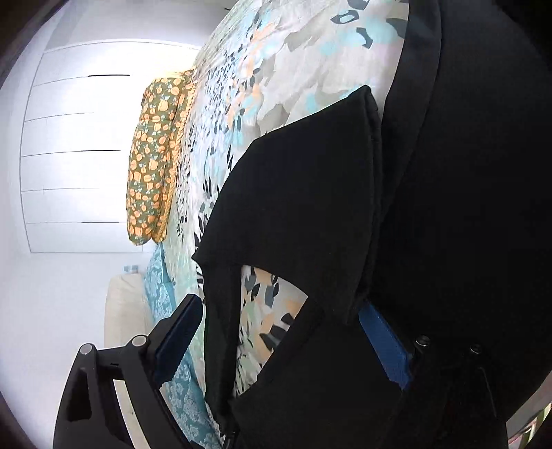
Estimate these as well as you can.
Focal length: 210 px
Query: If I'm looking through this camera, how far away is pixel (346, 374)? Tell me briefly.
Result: Approximately 0.117 m.
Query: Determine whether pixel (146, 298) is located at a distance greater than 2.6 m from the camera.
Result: No
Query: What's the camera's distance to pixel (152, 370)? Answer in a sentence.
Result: I'd estimate 0.055 m.
